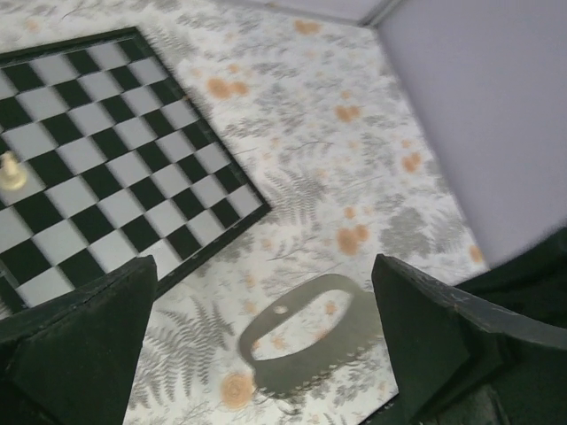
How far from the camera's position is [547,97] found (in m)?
0.71

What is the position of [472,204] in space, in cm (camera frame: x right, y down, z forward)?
(41.8, -1.6, 85.2)

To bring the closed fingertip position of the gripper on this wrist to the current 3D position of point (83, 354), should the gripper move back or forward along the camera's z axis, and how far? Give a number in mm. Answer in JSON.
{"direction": "back", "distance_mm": 60}

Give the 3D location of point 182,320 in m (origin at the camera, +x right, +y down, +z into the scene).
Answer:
(-0.115, 0.123, 0.426)

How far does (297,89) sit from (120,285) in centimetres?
63.3

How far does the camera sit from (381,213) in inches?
27.24

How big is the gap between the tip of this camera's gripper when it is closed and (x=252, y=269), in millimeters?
359

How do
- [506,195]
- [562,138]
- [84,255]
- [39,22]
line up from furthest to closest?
[506,195] > [562,138] > [39,22] > [84,255]

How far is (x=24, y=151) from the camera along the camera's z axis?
1.242 ft

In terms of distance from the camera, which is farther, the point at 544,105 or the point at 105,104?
the point at 544,105

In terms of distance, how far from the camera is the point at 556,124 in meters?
0.71

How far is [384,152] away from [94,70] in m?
0.54

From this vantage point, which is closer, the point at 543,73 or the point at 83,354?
the point at 83,354

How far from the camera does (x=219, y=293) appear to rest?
1.518 feet

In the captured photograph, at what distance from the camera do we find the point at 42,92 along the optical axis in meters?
0.41

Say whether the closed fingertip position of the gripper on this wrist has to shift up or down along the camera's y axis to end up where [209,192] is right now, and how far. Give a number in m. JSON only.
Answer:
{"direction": "up", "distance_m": 0.046}

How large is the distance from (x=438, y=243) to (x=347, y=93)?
35.0cm

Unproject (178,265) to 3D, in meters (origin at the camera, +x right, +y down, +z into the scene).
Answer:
(-0.119, 0.060, 0.426)

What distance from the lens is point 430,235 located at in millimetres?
751

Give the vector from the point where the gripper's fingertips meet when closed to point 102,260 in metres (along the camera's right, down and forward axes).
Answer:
(-0.179, 0.029, 0.234)

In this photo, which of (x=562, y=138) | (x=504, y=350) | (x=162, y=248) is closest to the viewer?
(x=504, y=350)

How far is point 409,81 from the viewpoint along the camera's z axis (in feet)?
2.98

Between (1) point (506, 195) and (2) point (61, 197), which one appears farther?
(1) point (506, 195)

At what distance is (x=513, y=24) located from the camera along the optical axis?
0.73 metres

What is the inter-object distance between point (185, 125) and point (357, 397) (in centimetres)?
43.5

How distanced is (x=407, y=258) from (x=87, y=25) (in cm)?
61.7

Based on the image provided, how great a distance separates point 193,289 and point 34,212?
0.18 m
